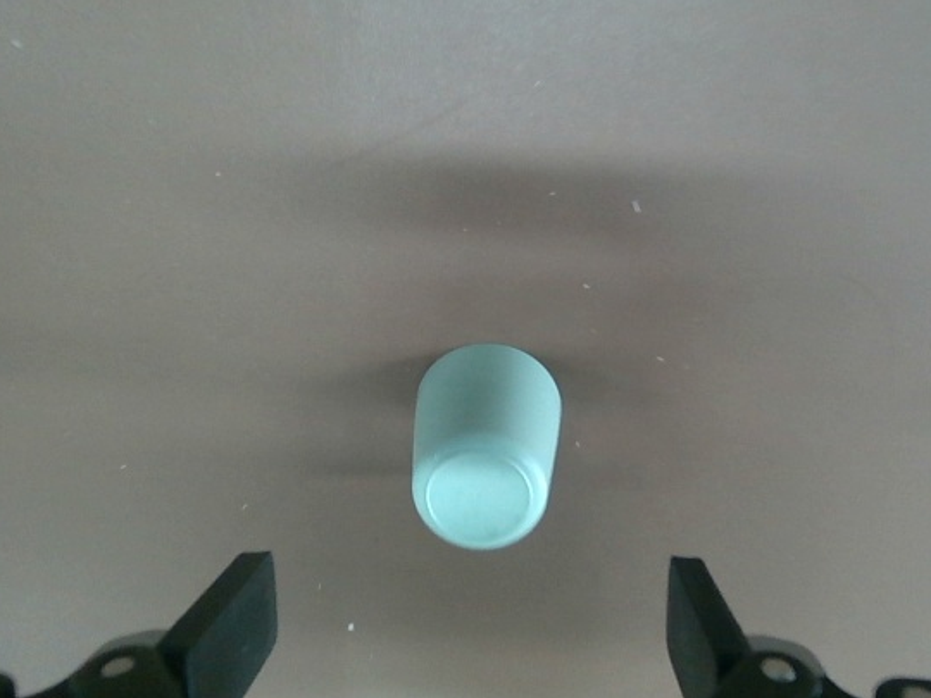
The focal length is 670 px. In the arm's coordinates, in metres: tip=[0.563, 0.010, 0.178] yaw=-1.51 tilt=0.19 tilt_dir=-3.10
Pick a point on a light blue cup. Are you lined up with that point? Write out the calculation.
Light blue cup: at (490, 400)
Where the gripper would land: (498, 338)
Error right in the picture ≈ -0.003 m
Error up in the picture ≈ -0.013 m
Picture right, in the arm's axes = (cos(yaw), sin(yaw)) = (cos(-1.51), sin(-1.51)) = (0.061, -0.998)
Picture up, in the arm's axes = (-sin(yaw), cos(yaw)) = (0.998, 0.061)
Move = error right × picture right + error up × picture up = -0.003 × (0.061, -0.998) + (-0.013) × (0.998, 0.061) = (-0.013, 0.002) m
Target = tip + move = (0.563, 0.010) + (-0.013, 0.002) = (0.550, 0.012) m
Distance to move = √((-0.013)² + 0.002²) = 0.013 m
Lined up (within 0.02 m)? 0.013 < 0.02, so yes
